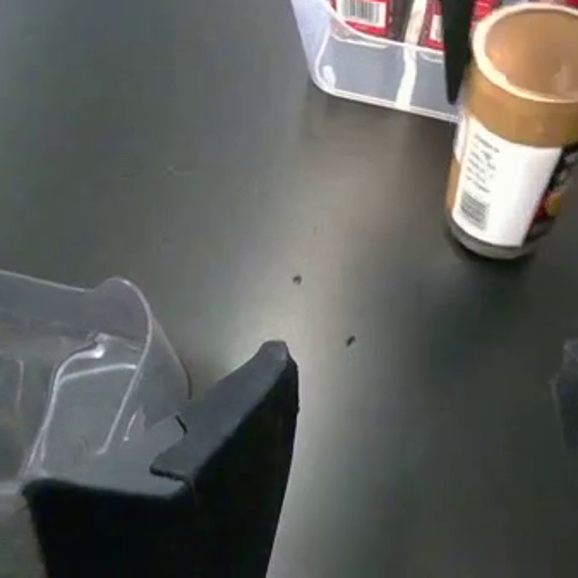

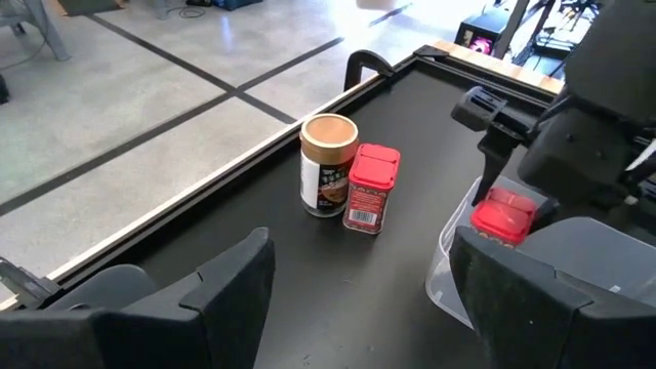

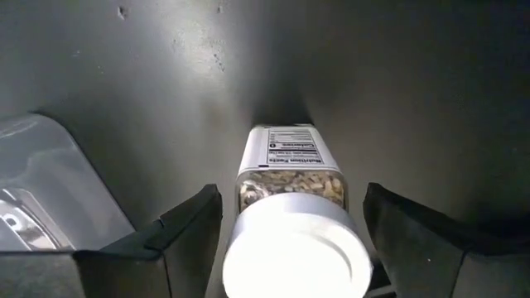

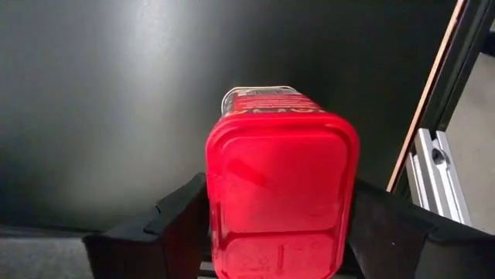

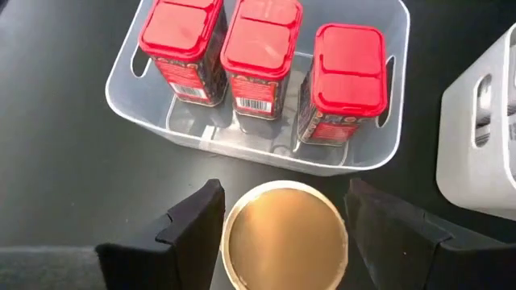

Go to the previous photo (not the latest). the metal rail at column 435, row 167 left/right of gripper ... Right
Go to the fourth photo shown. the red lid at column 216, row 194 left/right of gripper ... Left
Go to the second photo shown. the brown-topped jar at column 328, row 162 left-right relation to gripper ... Left
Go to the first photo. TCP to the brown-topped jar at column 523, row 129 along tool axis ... 119 millimeters
